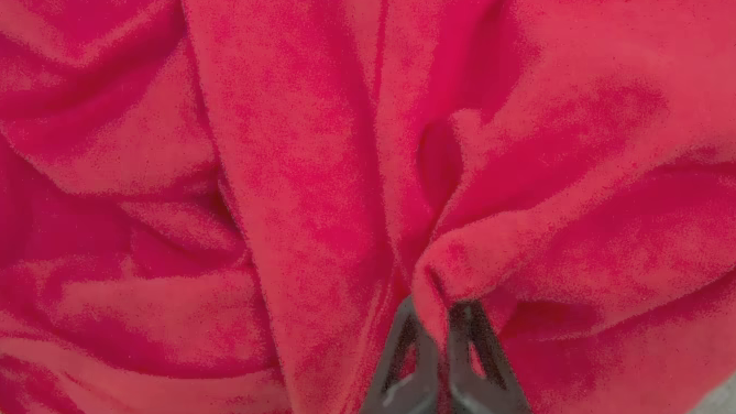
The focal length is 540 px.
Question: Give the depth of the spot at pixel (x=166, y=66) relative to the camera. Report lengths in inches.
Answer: Roughly 7.0 in from the viewpoint.

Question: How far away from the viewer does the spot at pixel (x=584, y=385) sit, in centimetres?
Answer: About 14.4 cm from the camera.

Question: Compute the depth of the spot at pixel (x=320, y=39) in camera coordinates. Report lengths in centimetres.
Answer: About 16.0 cm from the camera.

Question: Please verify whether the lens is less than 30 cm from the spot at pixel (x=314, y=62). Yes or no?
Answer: yes

